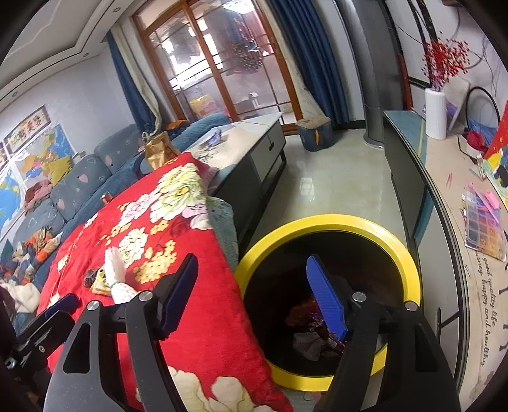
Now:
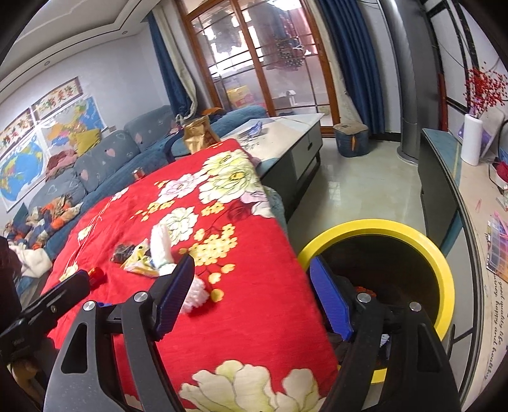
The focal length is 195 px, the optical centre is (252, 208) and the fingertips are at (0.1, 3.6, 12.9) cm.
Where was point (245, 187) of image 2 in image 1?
[188, 202]
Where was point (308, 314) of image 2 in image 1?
[234, 323]
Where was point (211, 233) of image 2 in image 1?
[157, 251]
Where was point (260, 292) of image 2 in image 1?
[191, 304]
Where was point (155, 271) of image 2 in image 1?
[110, 291]
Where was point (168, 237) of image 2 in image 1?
[119, 259]
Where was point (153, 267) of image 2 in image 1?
[109, 287]
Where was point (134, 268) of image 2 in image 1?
[97, 290]
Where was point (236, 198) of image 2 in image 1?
[178, 214]
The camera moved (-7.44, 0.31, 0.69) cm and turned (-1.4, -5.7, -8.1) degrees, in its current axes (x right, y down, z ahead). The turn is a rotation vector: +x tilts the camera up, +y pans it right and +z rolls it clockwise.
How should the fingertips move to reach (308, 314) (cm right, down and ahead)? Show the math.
Match in image 1: (234, 323)
Lens distortion: too large to triangulate
Depth by eye ≈ 17.0 cm
Right of the camera ≈ 5.7 cm
Down from the camera ≈ 10.7 cm
From the fingertips = (right, down, depth) - fingertips = (5.7, 10.7, 17.0) - (0.1, 3.6, 12.9) = (5.6, 7.1, 4.1) cm
Between the fingers? no
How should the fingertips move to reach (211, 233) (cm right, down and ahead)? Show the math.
Match in image 1: (157, 251)
Lens distortion: too large to triangulate
Depth by eye ≈ 31.2 cm
Right of the camera = (x - centre x) * depth / focal length = (211 - 252) * 31.2 / 195 = -6.6 cm
Down from the camera = (y - centre y) * depth / focal length = (233 - 208) * 31.2 / 195 = 4.0 cm
From the fingertips = (right, down, depth) - fingertips = (-6.6, 4.0, 31.2) - (0.1, 3.6, 12.9) = (-6.7, 0.4, 18.3) cm
Between the fingers? no
